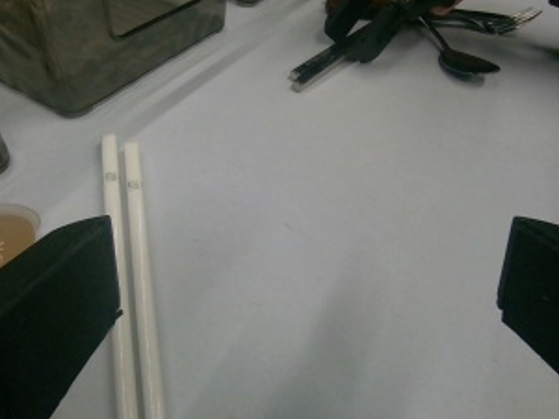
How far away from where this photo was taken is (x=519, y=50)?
1.183ft

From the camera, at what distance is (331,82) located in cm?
27.7

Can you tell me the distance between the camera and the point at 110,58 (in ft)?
0.689

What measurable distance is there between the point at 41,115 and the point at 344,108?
0.176 m

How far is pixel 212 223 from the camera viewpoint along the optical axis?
0.599ft

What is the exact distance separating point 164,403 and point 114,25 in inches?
7.04

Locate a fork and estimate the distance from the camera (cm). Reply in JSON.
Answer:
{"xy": [500, 19], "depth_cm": 38.2}

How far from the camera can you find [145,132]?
0.215 meters

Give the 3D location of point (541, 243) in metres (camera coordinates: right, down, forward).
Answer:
(0.049, 0.006, 0.076)

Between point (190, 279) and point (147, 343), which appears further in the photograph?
point (190, 279)

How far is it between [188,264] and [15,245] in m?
0.063

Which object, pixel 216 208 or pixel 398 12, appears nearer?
pixel 216 208

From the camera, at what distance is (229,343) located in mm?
148

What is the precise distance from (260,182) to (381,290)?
78 mm

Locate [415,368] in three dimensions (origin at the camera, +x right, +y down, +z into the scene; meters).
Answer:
(0.051, 0.060, 0.154)

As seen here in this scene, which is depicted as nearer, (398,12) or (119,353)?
(119,353)

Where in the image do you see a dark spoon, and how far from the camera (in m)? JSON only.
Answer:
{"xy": [463, 60], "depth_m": 0.307}

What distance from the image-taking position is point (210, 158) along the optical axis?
210mm

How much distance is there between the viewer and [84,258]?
0.072 m
